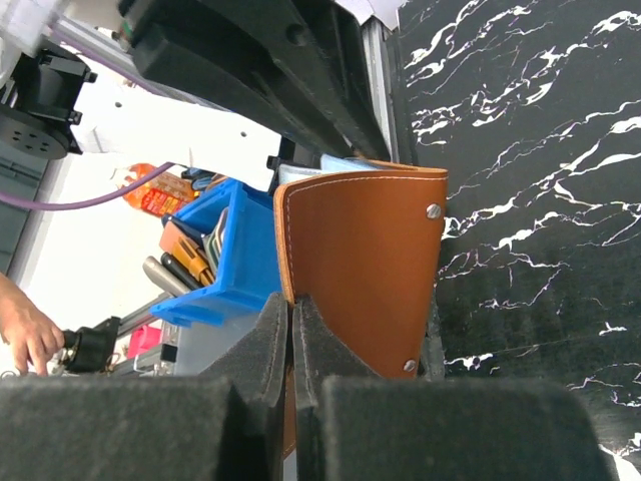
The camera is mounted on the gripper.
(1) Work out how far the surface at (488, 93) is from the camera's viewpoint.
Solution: 45.9 centimeters
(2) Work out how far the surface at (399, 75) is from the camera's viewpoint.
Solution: 57.9 centimeters
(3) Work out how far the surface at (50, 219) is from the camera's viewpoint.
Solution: 206.8 centimeters
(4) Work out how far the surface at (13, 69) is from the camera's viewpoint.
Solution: 34.1 centimeters
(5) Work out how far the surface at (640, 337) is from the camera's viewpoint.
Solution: 29.5 centimeters
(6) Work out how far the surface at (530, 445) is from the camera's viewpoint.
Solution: 3.1 centimeters
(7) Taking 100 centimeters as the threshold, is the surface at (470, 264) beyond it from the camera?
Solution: no
